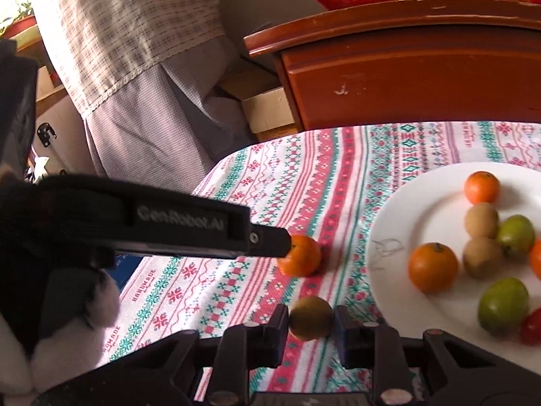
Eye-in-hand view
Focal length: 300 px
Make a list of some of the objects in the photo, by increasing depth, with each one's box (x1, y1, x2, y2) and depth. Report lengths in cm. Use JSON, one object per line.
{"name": "green fruit", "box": [478, 278, 529, 336], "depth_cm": 12.4}
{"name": "green fruit", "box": [496, 215, 535, 259], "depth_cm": 15.5}
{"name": "blue cloth", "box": [107, 255, 143, 291], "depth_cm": 44.1}
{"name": "gray plaid cloth", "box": [85, 36, 254, 193], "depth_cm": 45.7}
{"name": "cardboard box", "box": [242, 87, 294, 137], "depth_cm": 48.7}
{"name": "cardboard box", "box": [217, 59, 280, 102], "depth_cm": 57.0}

